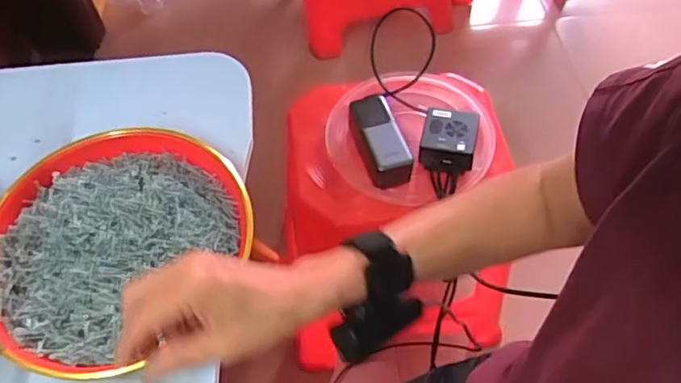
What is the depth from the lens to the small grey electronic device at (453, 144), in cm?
80.6
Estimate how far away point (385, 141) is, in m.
0.794
